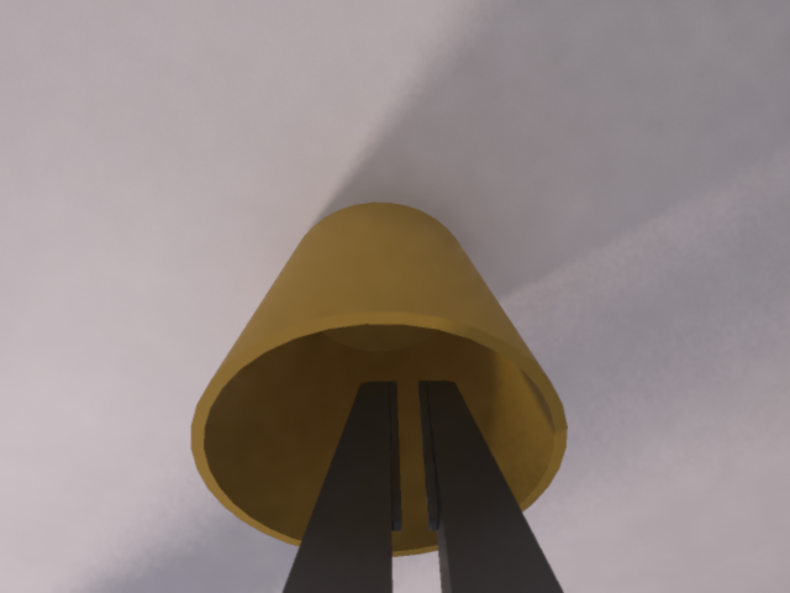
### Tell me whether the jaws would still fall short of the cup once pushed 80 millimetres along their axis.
Nope

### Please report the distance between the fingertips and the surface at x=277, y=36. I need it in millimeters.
100

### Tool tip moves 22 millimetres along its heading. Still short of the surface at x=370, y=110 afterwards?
Yep

